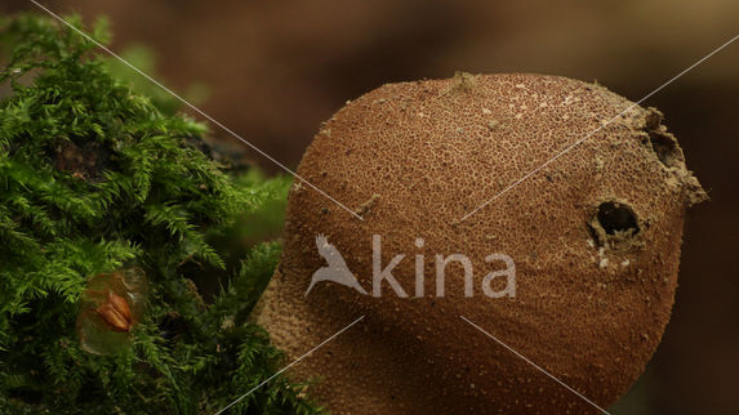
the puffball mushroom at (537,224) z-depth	3 inches
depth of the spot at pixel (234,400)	4 inches
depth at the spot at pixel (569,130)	3 inches
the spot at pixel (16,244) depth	3 inches
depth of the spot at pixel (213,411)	4 inches
